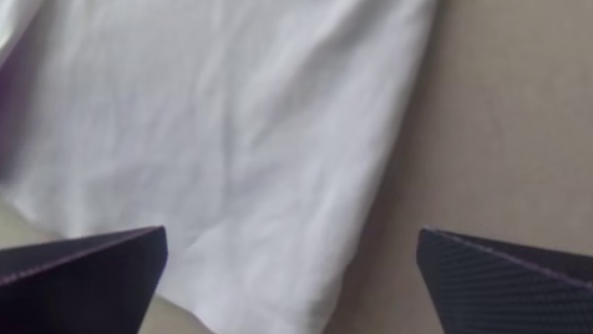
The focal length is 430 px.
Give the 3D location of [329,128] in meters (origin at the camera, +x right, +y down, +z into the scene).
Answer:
(0.013, -0.015, 0.169)

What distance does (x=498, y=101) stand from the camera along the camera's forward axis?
15.7 cm

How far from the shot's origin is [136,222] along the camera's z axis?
18.7 centimetres

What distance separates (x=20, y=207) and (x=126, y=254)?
0.161m

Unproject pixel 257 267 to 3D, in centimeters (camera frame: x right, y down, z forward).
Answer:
(-1.6, 4.2, 17.7)

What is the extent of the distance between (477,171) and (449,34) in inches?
2.20

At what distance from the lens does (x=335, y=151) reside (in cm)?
16.9

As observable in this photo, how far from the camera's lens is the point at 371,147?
16.6 cm

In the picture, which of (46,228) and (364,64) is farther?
(46,228)

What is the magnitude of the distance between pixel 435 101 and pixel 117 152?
0.463 ft

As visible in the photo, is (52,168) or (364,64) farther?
(52,168)

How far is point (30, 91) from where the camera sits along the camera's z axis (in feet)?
0.648

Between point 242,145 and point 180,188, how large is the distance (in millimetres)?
34

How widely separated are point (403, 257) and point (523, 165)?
0.201 ft

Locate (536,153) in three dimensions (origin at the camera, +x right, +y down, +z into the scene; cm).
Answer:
(9.7, -0.4, 15.5)

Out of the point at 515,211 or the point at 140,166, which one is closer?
the point at 515,211

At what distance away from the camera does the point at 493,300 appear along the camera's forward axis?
7.5 cm

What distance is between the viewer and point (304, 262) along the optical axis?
173 mm

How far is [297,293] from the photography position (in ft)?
0.571

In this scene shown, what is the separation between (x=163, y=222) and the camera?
184mm

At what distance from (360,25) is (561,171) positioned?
103mm
